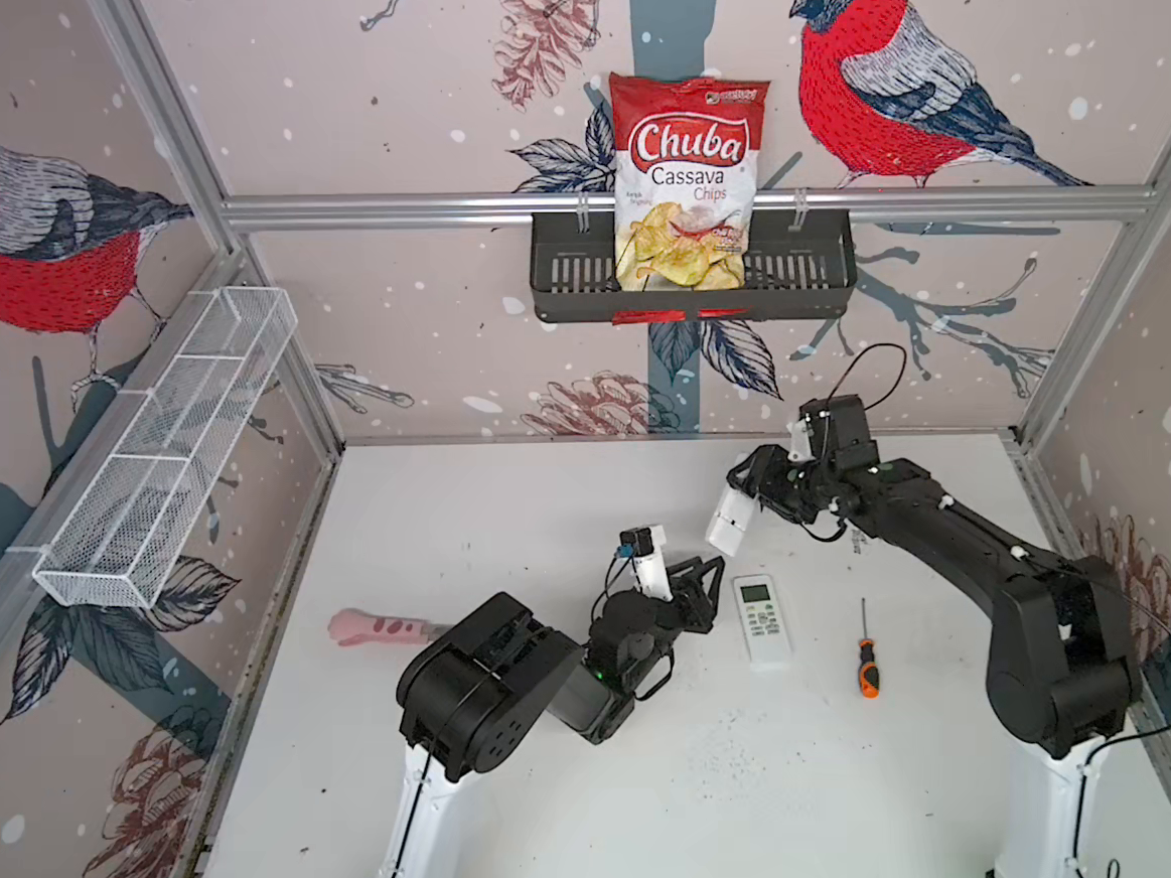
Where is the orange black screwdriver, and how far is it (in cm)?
(870, 677), 94.6 cm
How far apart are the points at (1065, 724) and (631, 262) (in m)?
0.670
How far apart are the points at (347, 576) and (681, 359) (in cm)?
60.6
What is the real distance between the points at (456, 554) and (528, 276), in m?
0.435
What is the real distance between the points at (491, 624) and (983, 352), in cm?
92.8
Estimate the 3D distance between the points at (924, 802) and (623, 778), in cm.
35.5
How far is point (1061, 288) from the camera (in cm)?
106.6
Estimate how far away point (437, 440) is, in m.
1.269
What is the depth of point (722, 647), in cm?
97.8
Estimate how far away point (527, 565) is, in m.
1.073
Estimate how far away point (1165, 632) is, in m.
0.965
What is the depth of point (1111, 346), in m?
1.097
